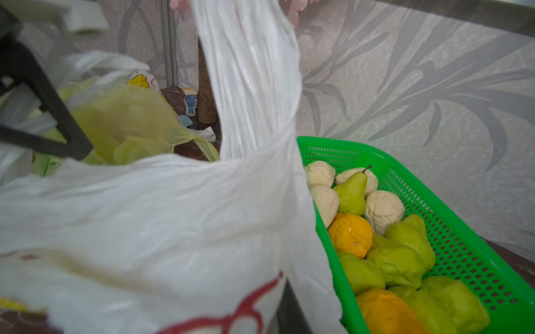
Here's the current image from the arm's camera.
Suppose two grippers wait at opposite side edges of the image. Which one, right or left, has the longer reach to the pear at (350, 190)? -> left
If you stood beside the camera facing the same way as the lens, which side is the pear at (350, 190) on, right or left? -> right
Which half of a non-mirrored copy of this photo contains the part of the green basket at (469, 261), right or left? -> right
